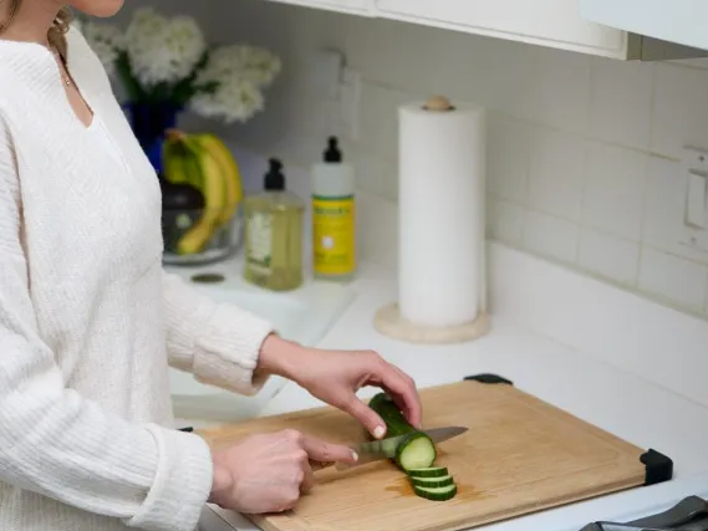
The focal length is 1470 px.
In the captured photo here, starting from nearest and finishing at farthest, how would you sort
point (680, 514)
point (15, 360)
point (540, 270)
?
point (15, 360), point (680, 514), point (540, 270)

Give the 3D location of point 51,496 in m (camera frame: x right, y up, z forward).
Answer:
(-0.26, -0.20, 1.26)

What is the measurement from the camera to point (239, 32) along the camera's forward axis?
2656 mm

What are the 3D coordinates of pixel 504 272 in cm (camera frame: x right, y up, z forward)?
(21, -1, 207)

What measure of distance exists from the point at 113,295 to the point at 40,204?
125mm

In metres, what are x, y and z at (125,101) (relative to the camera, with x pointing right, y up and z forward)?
(-0.39, 0.28, 2.47)

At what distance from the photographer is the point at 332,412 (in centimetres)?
163

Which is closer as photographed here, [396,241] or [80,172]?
[80,172]

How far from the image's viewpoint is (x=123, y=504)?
1.28 metres

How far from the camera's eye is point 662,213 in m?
1.82

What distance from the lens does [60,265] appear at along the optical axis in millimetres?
1251

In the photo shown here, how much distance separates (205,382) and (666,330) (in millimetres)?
578

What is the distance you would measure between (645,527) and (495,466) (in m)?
0.18

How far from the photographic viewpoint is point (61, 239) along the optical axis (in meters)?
1.25

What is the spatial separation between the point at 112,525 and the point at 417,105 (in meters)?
0.81

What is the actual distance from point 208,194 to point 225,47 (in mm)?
277

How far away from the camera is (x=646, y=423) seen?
1700 millimetres

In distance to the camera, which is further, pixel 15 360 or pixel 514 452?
pixel 514 452

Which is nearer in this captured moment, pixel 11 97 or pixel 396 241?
pixel 11 97

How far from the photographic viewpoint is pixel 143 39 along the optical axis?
2330 millimetres

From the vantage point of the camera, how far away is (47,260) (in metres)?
1.24

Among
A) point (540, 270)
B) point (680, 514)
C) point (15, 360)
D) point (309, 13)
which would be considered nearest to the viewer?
point (15, 360)

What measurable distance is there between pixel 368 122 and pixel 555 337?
0.54 metres
